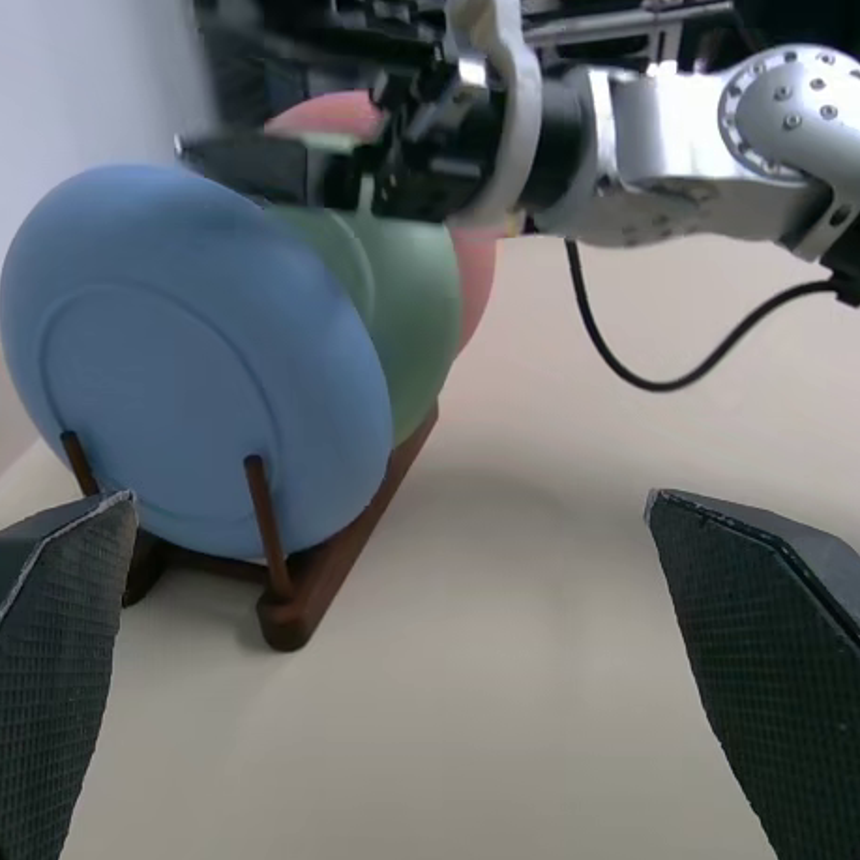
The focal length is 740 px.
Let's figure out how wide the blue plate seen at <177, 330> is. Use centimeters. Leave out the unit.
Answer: 17.4
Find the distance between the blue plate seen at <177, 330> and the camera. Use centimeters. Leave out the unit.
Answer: 27.1
